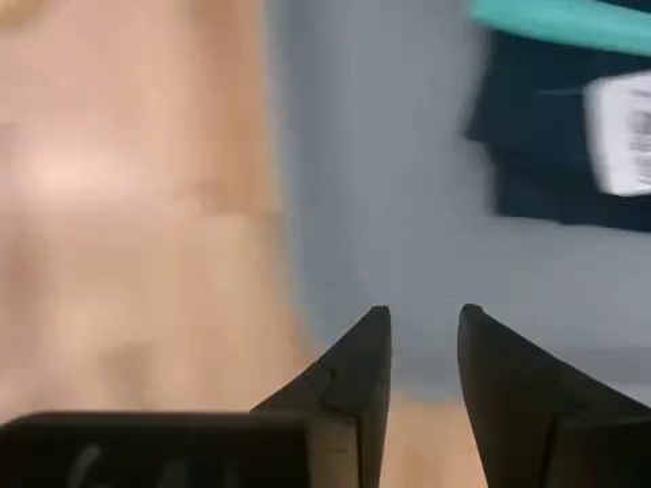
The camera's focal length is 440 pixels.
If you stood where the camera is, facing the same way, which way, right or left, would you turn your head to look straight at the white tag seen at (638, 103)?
right
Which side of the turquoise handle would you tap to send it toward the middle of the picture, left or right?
right
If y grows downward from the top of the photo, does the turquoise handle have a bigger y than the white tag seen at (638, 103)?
no
